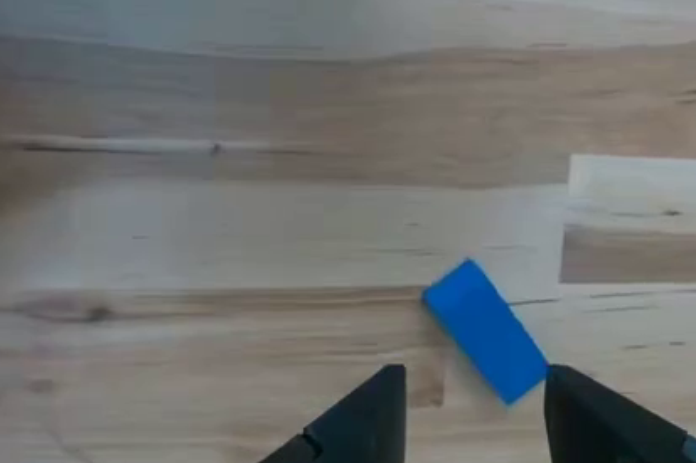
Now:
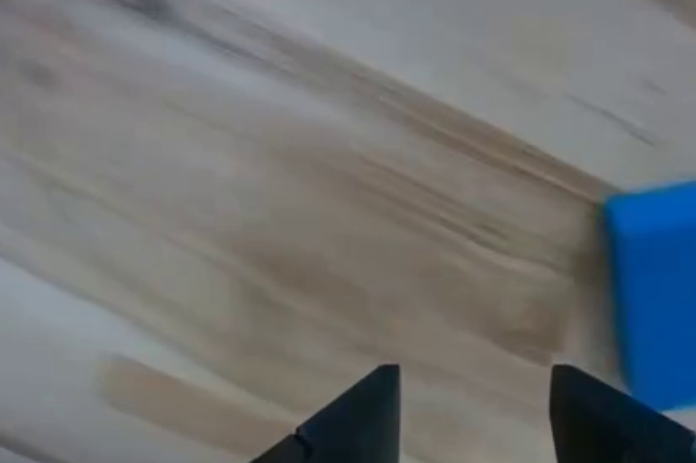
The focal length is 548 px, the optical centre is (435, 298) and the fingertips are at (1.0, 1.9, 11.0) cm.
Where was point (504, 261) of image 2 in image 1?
[383, 356]
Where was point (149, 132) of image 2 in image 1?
[128, 387]
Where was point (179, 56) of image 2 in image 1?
[130, 334]
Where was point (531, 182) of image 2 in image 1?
[373, 305]
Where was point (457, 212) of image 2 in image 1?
[337, 343]
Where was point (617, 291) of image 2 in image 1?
[457, 341]
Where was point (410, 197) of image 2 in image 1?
[305, 348]
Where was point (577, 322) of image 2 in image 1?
[446, 369]
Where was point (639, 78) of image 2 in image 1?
[396, 224]
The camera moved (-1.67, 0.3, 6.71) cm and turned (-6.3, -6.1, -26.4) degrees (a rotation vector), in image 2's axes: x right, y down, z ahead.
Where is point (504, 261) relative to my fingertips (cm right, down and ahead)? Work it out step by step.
Match in image 1: (383, 356)
Lens distortion: small
Corrected for the turn = (383, 356) rotated by (6.3, 6.1, 26.4) degrees = (433, 282)
Shift in x = 433 − 504 = -71 px
Pixels from centre = 433 − 435 = -2 px
Depth = (focal length × move right − pixels from centre × move ahead) ÷ shift = (548 × (-1.67) − (-2) × 6.71) ÷ (-71) = (-915.16 − (-13.42)) ÷ (-71) = -901.74 ÷ (-71) = 12.7 cm
Right of the camera = (x − centre x) × depth ÷ focal length = (504 − 435) × 12.7 ÷ 548 = 1.6 cm
Down from the camera = (y − centre y) × depth ÷ focal length = (261 − 298) × 12.7 ÷ 548 = -0.9 cm
From the fingertips = (right, down, depth) − fingertips = (1.6, -0.9, 12.7) − (1.0, 1.9, 11.0) = (0.6, -2.8, 1.7) cm
Between the fingers? no
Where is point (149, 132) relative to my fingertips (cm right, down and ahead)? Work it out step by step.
Match in image 1: (128, 387)
Lens distortion: small
Corrected for the turn = (128, 387) rotated by (6.3, 6.1, 26.4) degrees = (205, 200)
Shift in y = 200 − 132 = 68 px
Pixels from centre = 200 − 298 = -98 px
Depth = (focal length × move down − pixels from centre × move ahead) ÷ shift = (548 × 0.3 − (-98) × 6.71) ÷ 68 = (164.4 − (-657.58)) ÷ 68 = 821.98 ÷ 68 = 12.1 cm
Right of the camera = (x − centre x) × depth ÷ focal length = (149 − 435) × 12.1 ÷ 548 = -6.3 cm
Down from the camera = (y − centre y) × depth ÷ focal length = (132 − 298) × 12.1 ÷ 548 = -3.7 cm
From the fingertips = (right, down, depth) − fingertips = (-6.3, -3.7, 12.1) − (1.0, 1.9, 11.0) = (-7.3, -5.6, 1.1) cm
Between the fingers? no
